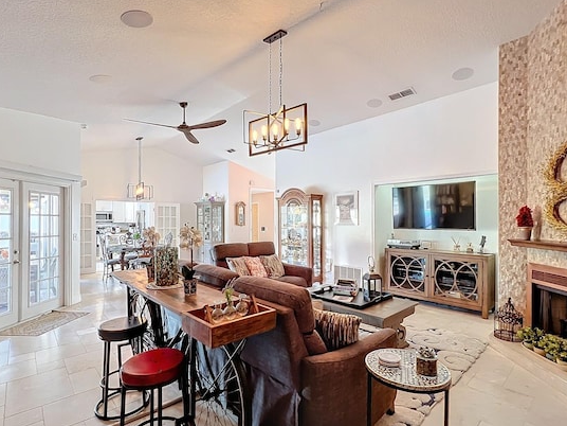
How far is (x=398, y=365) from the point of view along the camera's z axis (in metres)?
1.78

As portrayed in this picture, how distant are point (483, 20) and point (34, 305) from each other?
662 cm

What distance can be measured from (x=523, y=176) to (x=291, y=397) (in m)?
3.55

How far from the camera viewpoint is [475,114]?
4615 mm

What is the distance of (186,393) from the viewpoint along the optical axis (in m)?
1.91

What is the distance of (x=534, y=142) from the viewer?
11.4 feet

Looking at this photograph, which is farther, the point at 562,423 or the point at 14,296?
the point at 14,296

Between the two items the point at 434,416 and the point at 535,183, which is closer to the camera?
the point at 434,416

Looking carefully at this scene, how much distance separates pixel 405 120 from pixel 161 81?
3808 mm

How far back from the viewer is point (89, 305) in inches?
207

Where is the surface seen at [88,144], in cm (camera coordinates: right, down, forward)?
(-455, -158, 754)

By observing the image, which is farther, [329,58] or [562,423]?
[329,58]

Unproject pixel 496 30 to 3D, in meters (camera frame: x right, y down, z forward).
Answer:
(2.19, -1.87, 3.41)

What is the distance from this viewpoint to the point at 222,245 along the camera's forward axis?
17.2ft

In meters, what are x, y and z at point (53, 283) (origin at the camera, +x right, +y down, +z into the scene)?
(-3.67, 1.13, 5.06)

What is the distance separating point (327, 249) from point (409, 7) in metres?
4.46

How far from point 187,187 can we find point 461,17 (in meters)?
8.32

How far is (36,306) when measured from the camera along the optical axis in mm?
4671

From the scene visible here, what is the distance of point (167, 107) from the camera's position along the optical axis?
5.35 meters

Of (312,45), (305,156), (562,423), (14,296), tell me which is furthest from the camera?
(305,156)

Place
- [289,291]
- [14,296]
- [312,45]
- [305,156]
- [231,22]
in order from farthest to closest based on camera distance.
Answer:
[305,156]
[14,296]
[312,45]
[231,22]
[289,291]

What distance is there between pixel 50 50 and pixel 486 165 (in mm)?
5305

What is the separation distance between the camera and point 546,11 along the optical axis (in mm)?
3170
